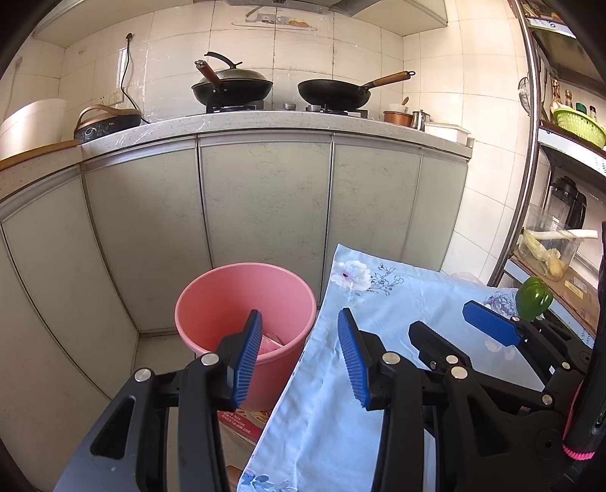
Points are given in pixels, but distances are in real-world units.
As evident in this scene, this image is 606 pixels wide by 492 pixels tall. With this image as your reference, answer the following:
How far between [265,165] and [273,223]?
0.606 feet

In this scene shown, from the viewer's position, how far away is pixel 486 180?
805 mm

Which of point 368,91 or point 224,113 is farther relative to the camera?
point 368,91

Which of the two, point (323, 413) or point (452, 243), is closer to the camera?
point (323, 413)

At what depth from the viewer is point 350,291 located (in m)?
0.40

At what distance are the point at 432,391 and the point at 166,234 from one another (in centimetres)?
72.6

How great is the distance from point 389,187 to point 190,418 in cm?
88.6

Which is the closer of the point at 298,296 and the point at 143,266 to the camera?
the point at 298,296

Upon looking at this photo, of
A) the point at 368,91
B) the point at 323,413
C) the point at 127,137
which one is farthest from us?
the point at 368,91

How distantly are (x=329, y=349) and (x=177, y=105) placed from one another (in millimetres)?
1208

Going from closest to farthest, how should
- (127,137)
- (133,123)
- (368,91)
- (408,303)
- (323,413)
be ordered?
(323,413) < (408,303) < (127,137) < (133,123) < (368,91)

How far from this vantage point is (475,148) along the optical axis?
32.01 inches

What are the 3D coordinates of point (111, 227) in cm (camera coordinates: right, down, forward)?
(-57.8, -9.2, 53.6)

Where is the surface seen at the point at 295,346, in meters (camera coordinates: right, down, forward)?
(-0.008, 0.117, 0.289)

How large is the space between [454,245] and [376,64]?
117.1cm

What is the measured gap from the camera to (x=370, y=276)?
17.01 inches

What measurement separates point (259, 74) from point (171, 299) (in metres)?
0.90

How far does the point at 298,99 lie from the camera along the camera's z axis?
3.375ft

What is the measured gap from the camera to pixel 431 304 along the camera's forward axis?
0.37 m

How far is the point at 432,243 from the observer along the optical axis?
1053mm

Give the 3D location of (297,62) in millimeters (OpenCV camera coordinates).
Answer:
(-17, -1020, 907)

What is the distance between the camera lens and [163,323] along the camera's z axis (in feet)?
2.52

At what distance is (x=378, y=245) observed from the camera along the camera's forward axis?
0.93 metres
